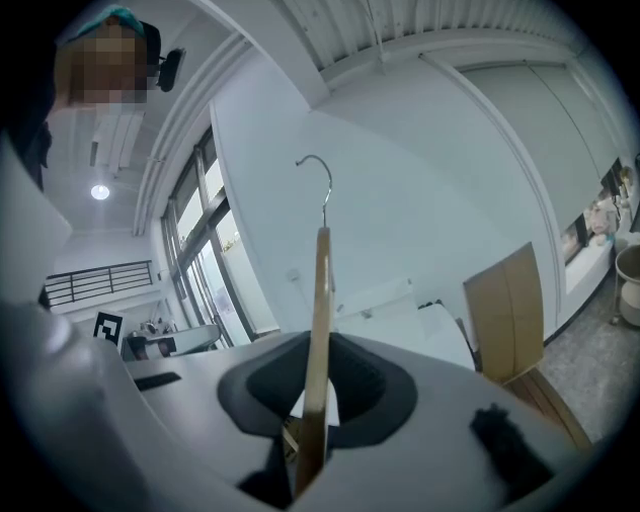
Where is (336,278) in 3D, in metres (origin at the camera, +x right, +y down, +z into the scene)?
(0.115, 0.157, 1.035)

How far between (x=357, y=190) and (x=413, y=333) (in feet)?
2.782

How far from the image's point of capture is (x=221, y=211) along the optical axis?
1.999m

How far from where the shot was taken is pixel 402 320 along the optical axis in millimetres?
496

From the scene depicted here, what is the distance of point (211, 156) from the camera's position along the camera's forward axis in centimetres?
231.8

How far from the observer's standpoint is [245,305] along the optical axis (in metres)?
1.954

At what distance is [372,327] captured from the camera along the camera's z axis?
1.760 ft

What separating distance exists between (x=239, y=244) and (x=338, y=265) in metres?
1.531

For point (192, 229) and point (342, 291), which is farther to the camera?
point (192, 229)

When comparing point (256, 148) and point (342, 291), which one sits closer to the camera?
point (342, 291)

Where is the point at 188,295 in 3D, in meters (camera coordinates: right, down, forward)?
(-2.795, 0.853, 2.609)

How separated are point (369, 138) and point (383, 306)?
104.3cm

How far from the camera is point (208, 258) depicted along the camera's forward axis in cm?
223.4

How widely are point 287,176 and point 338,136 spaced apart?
1.644ft

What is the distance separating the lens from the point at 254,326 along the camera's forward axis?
1.919 m

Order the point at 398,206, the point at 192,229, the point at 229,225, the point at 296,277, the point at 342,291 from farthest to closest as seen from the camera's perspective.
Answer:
the point at 192,229 > the point at 229,225 > the point at 296,277 > the point at 342,291 > the point at 398,206

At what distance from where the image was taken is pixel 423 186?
76.1cm

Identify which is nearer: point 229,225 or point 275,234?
point 275,234

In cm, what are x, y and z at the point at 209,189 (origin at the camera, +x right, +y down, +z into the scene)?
(-200.7, -119.9, 227.6)

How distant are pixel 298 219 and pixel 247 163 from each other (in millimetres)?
877

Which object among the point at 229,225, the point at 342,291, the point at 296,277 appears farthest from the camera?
the point at 229,225

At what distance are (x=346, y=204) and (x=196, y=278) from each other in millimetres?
3020

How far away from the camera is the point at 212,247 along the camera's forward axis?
2.046 meters
